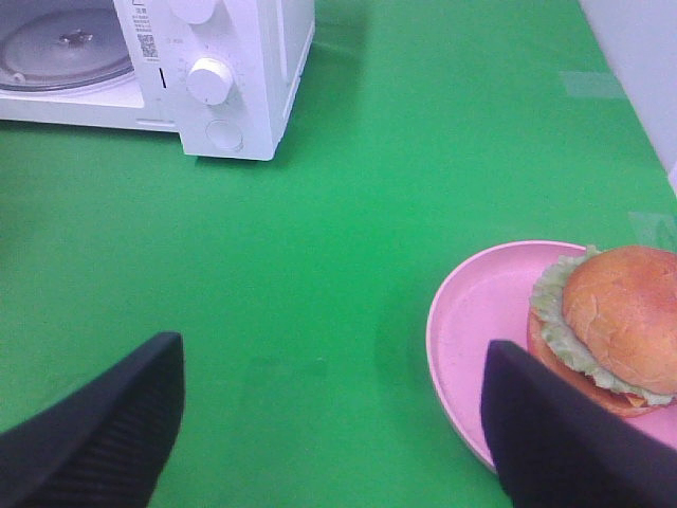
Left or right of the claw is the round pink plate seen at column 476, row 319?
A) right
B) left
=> A
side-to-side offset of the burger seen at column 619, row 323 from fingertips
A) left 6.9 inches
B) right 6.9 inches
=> B
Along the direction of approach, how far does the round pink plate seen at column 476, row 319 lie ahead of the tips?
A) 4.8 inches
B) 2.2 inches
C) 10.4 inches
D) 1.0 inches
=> C
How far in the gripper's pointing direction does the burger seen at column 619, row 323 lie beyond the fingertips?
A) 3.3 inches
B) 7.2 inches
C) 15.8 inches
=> B
